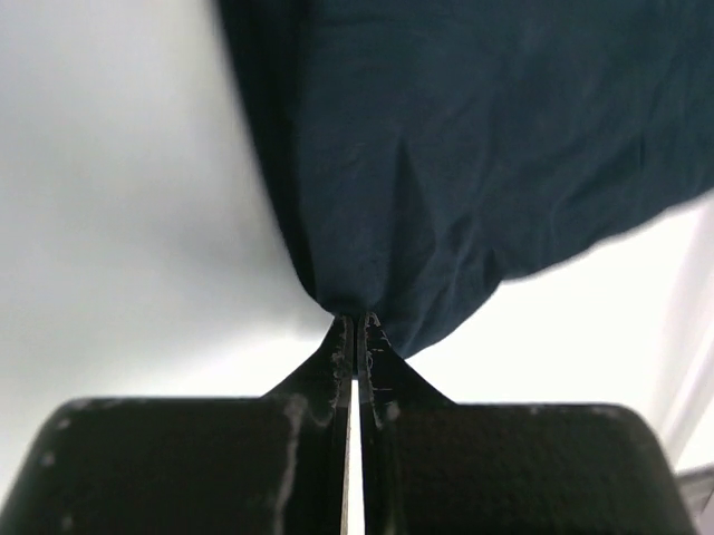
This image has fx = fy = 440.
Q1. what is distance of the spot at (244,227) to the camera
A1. Close to 13.1 cm.

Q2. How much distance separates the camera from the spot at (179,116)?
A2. I'd estimate 11.1 cm.

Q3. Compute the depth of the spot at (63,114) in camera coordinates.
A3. About 9.8 cm.

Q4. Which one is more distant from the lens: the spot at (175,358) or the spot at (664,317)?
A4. The spot at (664,317) is further.

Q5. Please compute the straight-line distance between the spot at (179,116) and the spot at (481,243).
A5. Just about 12.8 cm.

